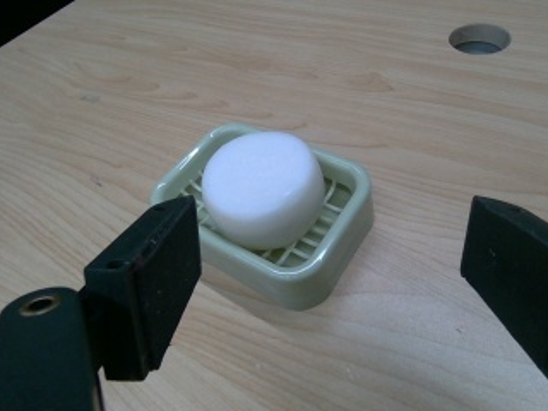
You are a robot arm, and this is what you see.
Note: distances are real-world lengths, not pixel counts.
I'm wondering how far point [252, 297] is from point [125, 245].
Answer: 14.4cm
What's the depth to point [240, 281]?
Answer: 21.8cm
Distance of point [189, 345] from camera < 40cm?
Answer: yes
